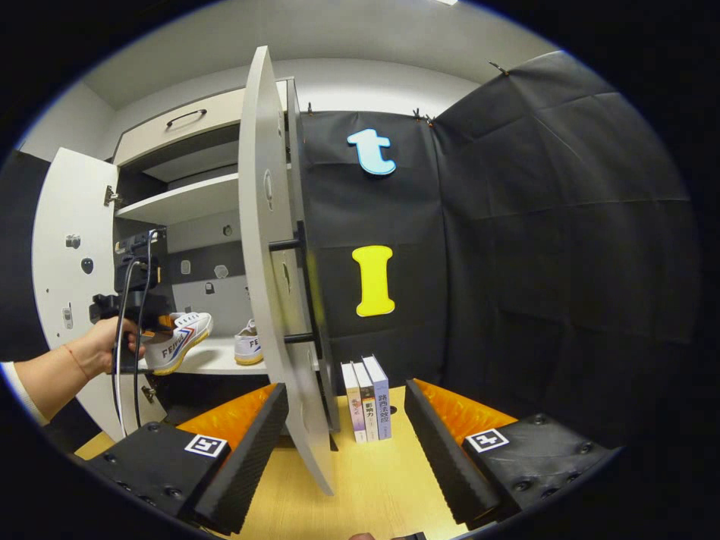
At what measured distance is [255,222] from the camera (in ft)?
0.58

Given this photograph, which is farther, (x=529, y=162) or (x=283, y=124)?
(x=529, y=162)

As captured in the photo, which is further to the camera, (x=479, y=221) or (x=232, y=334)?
(x=479, y=221)

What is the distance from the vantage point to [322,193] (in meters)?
0.96

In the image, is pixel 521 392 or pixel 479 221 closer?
pixel 521 392

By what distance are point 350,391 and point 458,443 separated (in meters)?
0.54

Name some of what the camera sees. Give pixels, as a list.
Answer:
- white sleeve [22, 394]

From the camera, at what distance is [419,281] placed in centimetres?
106.1

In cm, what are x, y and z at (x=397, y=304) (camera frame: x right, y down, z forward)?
(16.7, 17.0, 104.6)

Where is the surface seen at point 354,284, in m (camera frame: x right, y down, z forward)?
(-0.021, 0.066, 1.000)

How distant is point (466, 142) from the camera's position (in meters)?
0.84

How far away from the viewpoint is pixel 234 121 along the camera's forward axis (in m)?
0.39

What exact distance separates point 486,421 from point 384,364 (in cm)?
105.7

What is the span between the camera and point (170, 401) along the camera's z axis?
0.46 m

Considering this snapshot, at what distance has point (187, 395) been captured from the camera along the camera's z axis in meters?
0.53

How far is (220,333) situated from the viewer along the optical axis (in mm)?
684

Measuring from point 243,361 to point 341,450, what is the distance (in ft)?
1.29

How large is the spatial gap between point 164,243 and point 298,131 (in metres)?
0.61
